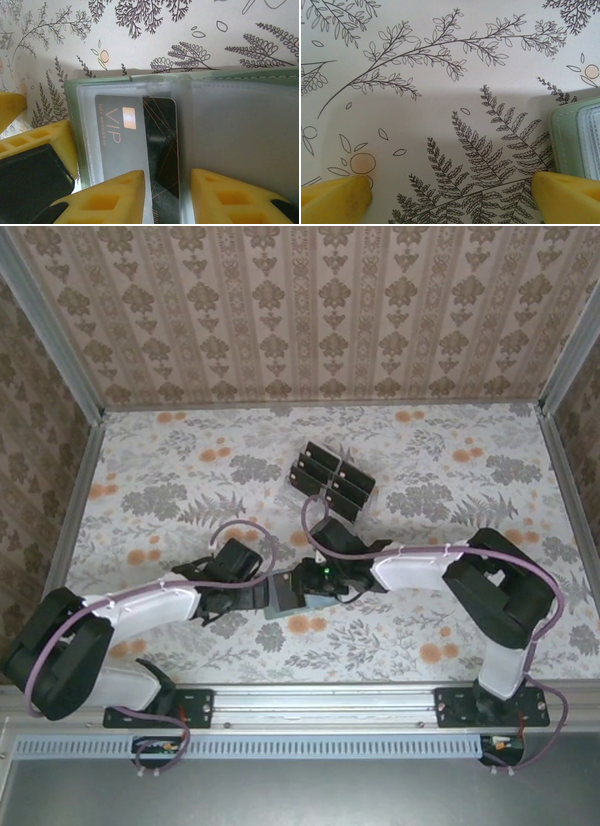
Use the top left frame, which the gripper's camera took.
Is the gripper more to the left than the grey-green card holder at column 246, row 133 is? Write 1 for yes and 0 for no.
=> 1
